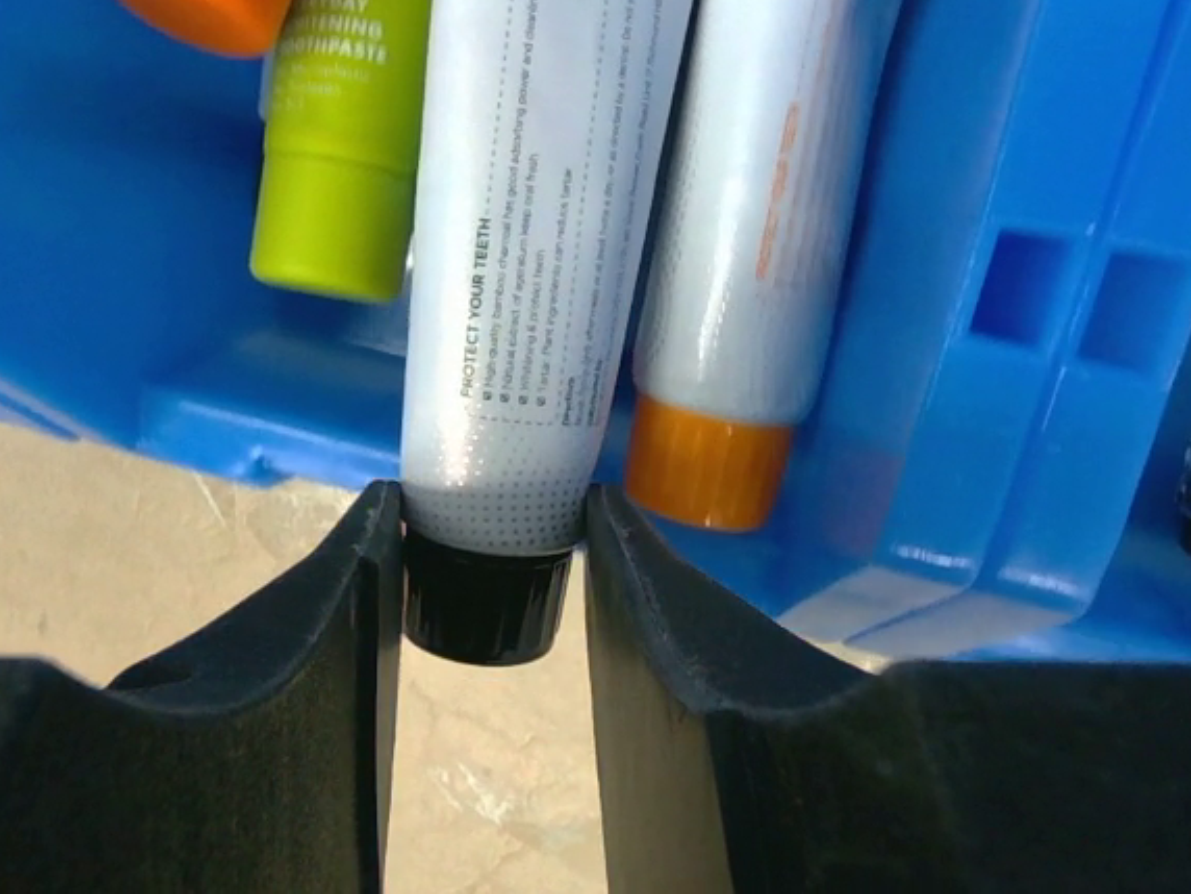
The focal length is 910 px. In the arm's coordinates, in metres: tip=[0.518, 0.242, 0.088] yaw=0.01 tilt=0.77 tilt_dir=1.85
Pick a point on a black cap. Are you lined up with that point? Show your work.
Black cap: pixel (479, 597)
Going straight down, the gripper lands at: (496, 500)
Error right in the image ≈ 0.002 m
Error up in the image ≈ -0.010 m
Image right, in the arm's axes = (cos(yaw), sin(yaw)) = (cos(0.01), sin(0.01)) = (1.000, 0.010)
Image up, in the arm's axes = (-sin(yaw), cos(yaw)) = (-0.010, 1.000)
Move = error right · image right + error up · image up = 0.002 · (1.000, 0.010) + (-0.010) · (-0.010, 1.000) = (0.002, -0.010) m
Goal = tip + move = (0.518, 0.242) + (0.002, -0.010) = (0.520, 0.232) m
Length of the move = √(0.002² + (-0.010)²) = 0.010 m
Lined up (within 0.02 m)? 0.010 < 0.02, so yes
